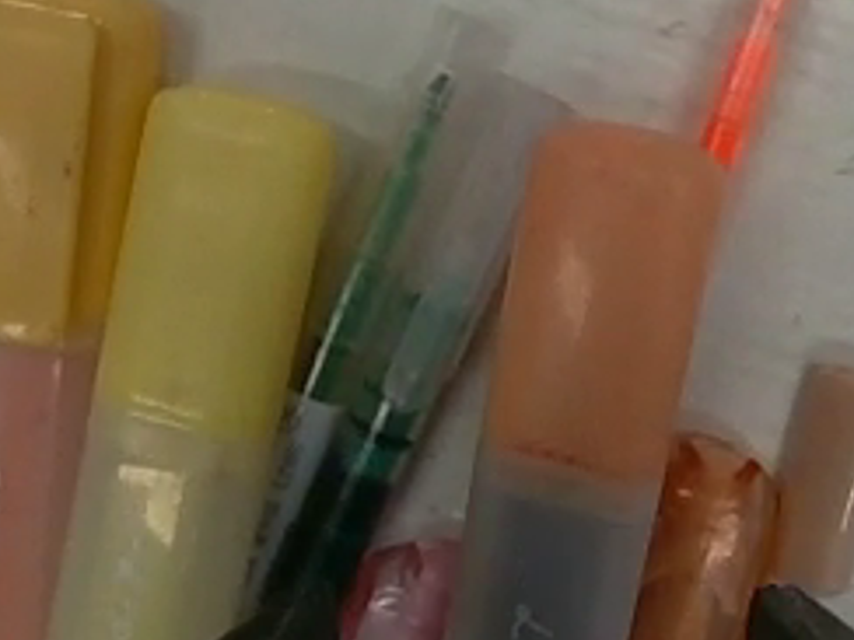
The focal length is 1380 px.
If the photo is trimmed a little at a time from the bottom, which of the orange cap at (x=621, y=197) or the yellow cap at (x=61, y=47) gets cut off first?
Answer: the orange cap
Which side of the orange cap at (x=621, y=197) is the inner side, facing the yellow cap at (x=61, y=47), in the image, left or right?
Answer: left
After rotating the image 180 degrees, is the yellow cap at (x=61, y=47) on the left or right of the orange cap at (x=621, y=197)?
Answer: right
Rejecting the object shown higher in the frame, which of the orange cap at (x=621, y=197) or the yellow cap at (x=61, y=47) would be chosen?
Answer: the orange cap
